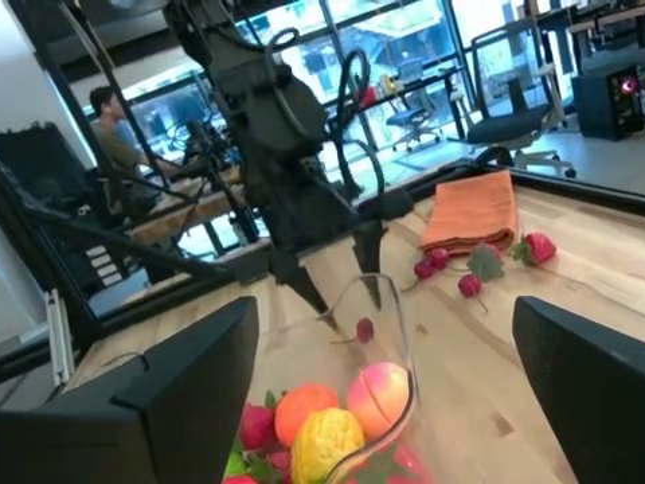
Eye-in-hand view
Is moving up or moving down in the wrist cam view what aims the gripper at the peach-coloured fruit at <378, 394>? Tell me briefly.
Down in the wrist-cam view.
For the next grasp on the lemon at <329, 437>, shift left or shift right? Answer in a sentence.
I'm going with left.
Tell me how far into the scene the peach-coloured fruit at <378, 394> sits, measured from the camera. (in centimeters) Tell me briefly.
29.8 centimeters.
How far ahead of your fingertips is the lemon at <329, 437>, counting only the way the gripper faces? (in centimeters) Tell me briefly.
The lemon at <329, 437>: 11.5 centimeters.
